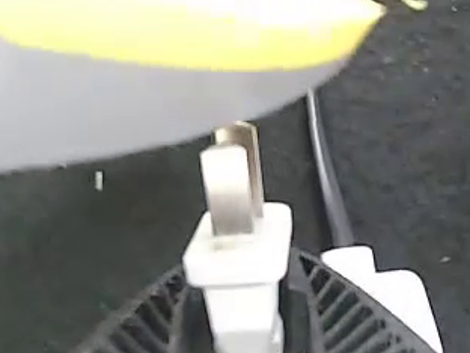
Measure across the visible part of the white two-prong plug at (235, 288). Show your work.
Physical size ≈ 1.4 cm
Endpoints: (192, 286), (277, 291)
Size in the image = √((277 − 192)² + (291 − 286)²) = 85 px
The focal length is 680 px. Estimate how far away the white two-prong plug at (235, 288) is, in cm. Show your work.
Distance = focal length × physical size ÷ size in the image = 680 × 1.4 ÷ 85 = 11.2 cm
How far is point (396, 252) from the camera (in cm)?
16.4
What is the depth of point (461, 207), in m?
0.17
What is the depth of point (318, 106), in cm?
17.1
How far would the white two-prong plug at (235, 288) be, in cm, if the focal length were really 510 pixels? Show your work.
Distance = focal length × physical size ÷ size in the image = 510 × 1.4 ÷ 85 = 8.4 cm
